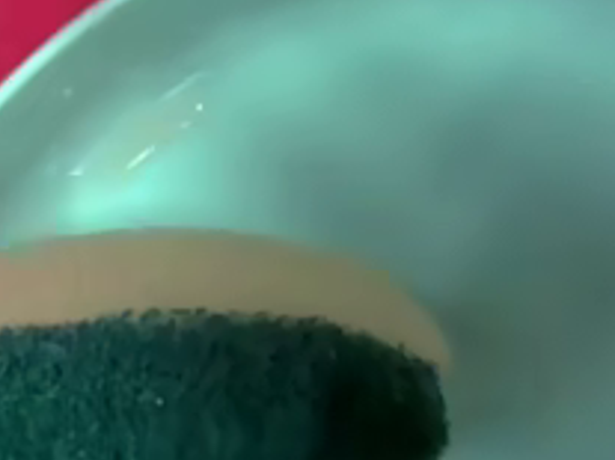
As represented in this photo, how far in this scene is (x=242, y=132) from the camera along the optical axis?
0.405 ft

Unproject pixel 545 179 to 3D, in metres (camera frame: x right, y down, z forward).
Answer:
(0.031, -0.006, 0.137)

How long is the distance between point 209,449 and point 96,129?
55 millimetres

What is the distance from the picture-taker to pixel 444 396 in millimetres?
135

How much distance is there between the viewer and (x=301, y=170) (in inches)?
4.99

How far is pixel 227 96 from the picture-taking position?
4.80 inches

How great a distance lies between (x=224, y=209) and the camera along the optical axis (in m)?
0.123

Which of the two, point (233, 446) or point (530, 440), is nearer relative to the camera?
point (233, 446)

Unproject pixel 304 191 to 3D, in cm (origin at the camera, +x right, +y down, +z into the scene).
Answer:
(-0.1, -0.5, 12.7)

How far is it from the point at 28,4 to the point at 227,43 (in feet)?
0.082

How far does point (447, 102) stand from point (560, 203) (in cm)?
2.2

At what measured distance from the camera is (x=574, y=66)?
13.6 cm

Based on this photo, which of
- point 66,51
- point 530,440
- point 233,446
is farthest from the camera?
point 530,440

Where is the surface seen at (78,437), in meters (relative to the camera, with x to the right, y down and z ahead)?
(-0.018, 0.016, 0.072)

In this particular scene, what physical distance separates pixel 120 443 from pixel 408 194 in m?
0.069

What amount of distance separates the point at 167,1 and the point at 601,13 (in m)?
0.057

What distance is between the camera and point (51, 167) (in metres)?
0.115

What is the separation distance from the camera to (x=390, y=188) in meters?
0.131

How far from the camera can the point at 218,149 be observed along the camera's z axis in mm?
123

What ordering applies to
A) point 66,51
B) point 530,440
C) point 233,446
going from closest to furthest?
point 233,446, point 66,51, point 530,440

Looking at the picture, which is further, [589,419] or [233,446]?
[589,419]
